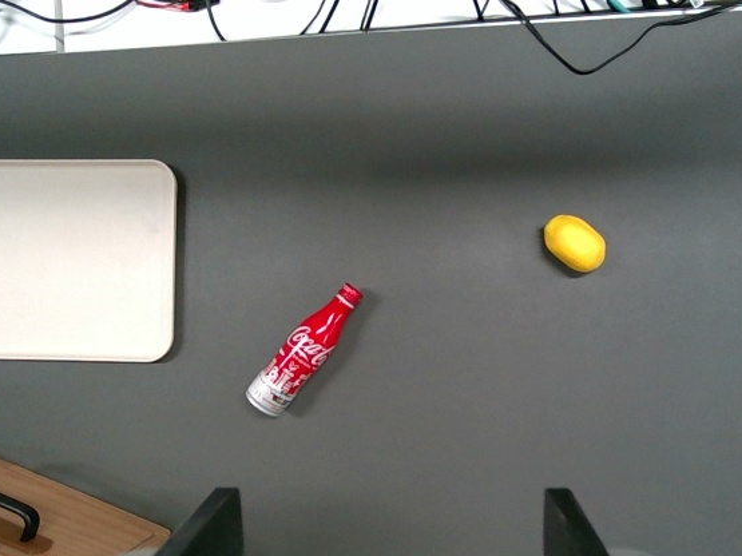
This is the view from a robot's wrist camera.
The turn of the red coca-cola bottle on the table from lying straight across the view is 49 deg.
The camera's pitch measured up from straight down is 10 deg.
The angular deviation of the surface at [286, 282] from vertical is 90 deg.
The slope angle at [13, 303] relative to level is 0 deg.
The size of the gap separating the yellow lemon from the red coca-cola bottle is 24.3 cm.
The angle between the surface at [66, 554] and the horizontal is 89 deg.
